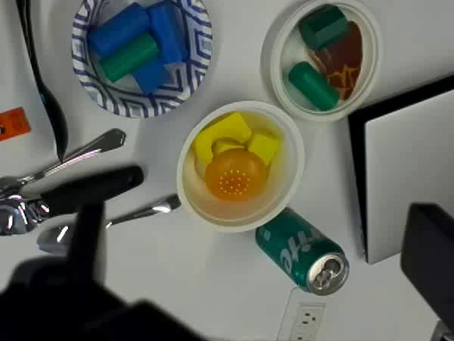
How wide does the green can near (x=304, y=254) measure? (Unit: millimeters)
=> Best guess: 64 mm.
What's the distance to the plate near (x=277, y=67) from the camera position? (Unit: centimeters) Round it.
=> Its depth is about 64 cm.
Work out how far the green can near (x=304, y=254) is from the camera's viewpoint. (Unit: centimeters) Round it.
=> Depth: 63 cm.
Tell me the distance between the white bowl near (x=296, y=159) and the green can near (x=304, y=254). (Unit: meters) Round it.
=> approx 0.11 m
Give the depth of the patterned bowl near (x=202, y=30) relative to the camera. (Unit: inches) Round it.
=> I'd say 23 in.
